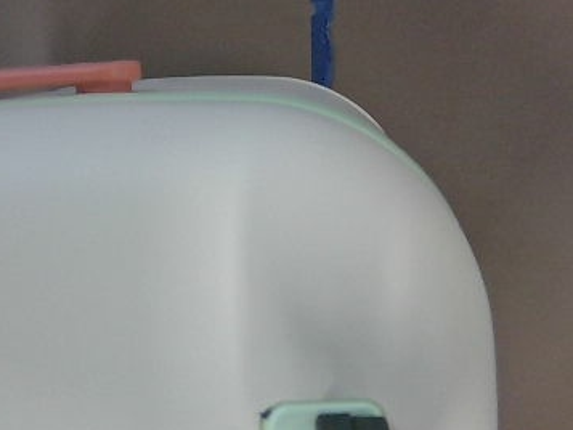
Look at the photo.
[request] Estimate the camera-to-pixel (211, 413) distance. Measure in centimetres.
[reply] ~16.4 cm
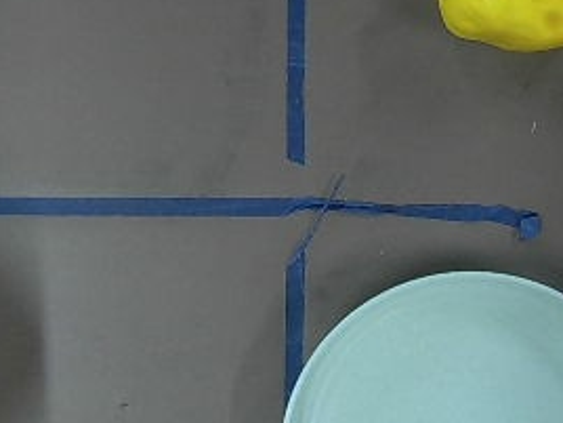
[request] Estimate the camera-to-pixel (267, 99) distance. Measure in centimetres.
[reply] ~52.7 cm
